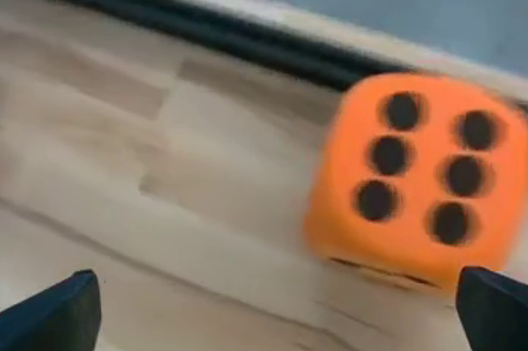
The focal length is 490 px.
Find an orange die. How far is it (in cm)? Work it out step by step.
Position in the image: (432, 157)
Endpoints: (326, 148), (524, 213)
Apparent size = sqrt((524 - 326)^2 + (213 - 148)^2) = 208 px
True size: about 7.8 cm
Depth = focal length * true size / apparent size = 490 * 7.8 / 208 = 18.4 cm
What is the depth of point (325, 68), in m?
0.27
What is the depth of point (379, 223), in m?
0.19
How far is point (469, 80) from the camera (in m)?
0.26
